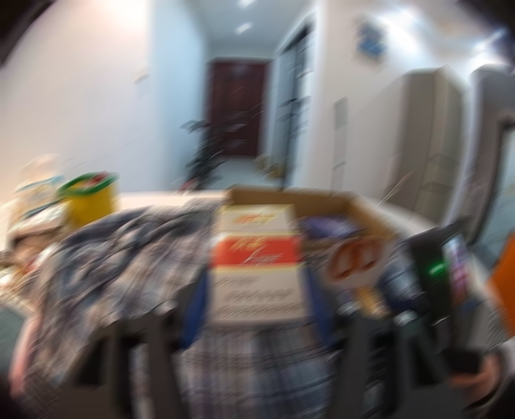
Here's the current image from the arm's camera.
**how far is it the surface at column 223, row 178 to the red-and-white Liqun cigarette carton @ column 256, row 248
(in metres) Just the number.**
2.88

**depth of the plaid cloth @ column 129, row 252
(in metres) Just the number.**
0.26

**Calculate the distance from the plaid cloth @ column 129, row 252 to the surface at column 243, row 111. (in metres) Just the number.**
3.98

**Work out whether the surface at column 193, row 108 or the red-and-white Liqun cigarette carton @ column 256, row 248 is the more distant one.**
surface at column 193, row 108

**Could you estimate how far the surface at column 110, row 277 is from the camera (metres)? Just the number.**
0.21

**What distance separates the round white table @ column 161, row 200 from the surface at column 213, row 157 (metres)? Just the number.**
2.21

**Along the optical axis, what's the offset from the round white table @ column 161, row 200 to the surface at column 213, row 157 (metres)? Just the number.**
2.05

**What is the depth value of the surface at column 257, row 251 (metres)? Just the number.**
0.12

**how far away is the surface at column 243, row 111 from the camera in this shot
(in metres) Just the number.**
3.58

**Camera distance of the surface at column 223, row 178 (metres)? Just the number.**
2.89

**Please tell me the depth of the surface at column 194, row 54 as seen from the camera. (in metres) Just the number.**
1.88

